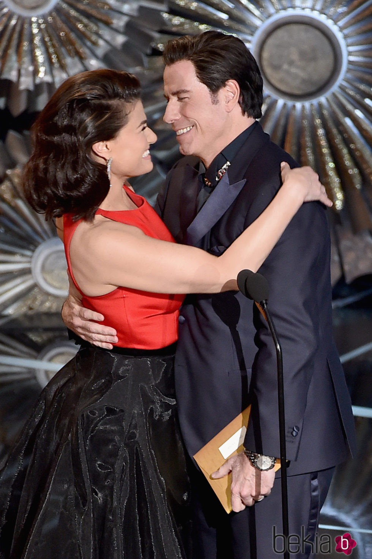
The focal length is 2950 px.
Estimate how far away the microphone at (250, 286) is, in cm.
565.4
